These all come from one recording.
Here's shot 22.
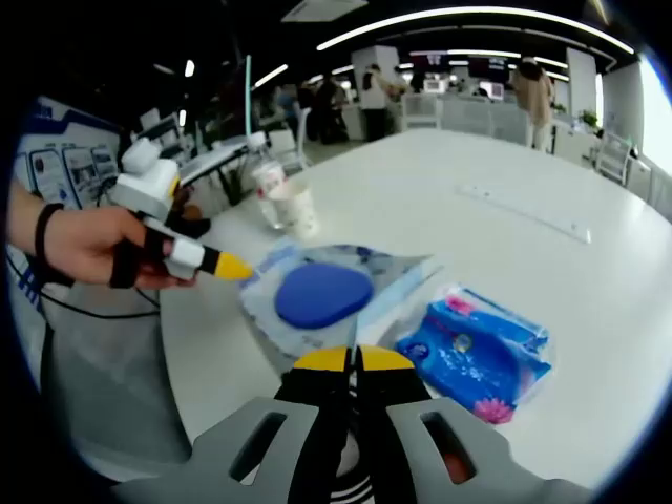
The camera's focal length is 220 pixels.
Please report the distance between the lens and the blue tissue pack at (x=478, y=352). 15.4 cm
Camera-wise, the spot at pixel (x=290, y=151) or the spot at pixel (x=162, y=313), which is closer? the spot at pixel (x=162, y=313)
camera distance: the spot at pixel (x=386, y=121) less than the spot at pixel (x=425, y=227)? no
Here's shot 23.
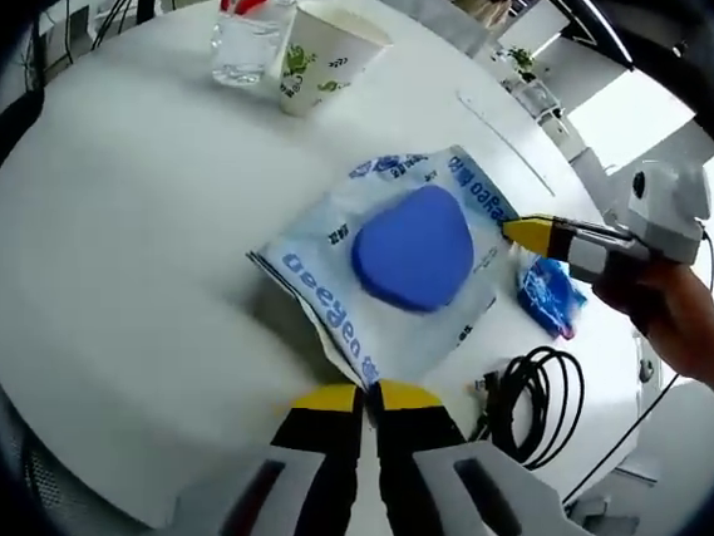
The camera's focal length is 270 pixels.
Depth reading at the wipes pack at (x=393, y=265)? 14.9 cm
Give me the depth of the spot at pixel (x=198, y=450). 8.1 cm
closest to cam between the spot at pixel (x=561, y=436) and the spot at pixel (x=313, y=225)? the spot at pixel (x=313, y=225)
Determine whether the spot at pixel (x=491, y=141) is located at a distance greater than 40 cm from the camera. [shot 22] yes
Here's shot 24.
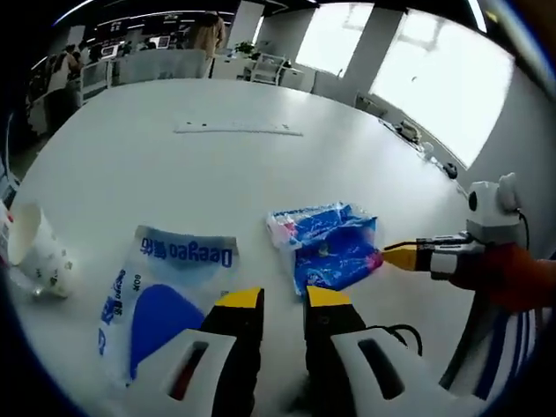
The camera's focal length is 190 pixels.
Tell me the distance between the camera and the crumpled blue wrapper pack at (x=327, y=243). 19.4 cm
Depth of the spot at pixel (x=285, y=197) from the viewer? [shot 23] 14.6 cm
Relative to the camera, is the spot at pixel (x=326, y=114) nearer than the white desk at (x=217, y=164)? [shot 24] no
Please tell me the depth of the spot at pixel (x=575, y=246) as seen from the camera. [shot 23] 14.5 cm
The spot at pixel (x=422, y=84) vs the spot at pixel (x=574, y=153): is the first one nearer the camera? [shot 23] yes
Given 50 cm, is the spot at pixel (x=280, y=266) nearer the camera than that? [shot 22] yes
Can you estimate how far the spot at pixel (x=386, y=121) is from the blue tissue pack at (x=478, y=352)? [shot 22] 364.1 cm
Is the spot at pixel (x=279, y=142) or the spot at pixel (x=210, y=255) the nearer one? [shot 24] the spot at pixel (x=210, y=255)
